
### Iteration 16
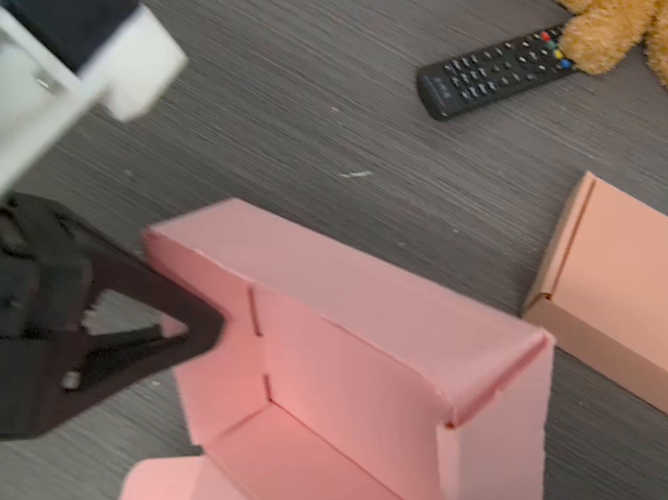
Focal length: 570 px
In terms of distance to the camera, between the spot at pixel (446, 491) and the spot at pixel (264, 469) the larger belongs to the spot at pixel (264, 469).
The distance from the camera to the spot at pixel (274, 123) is 43.8cm.

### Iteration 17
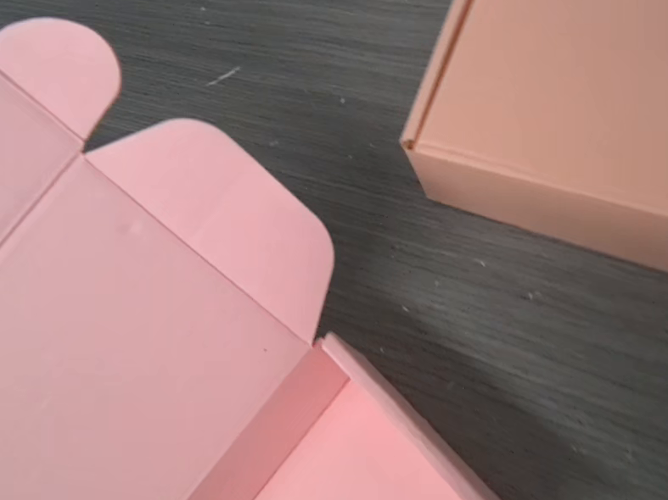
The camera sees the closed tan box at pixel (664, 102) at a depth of 18.4cm.
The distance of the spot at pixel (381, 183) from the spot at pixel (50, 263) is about 14.2cm.
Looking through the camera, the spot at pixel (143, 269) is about 19.8cm away.
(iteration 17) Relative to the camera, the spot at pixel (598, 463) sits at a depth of 19.8cm.
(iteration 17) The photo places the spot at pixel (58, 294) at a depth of 19.4cm.
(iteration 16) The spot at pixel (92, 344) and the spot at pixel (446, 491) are 15.7cm apart.
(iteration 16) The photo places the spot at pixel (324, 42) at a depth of 47.1cm.
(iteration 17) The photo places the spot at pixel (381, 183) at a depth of 27.2cm.
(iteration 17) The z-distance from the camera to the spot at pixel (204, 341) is 20.9cm.
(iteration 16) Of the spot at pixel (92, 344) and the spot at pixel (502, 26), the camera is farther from the spot at pixel (502, 26).
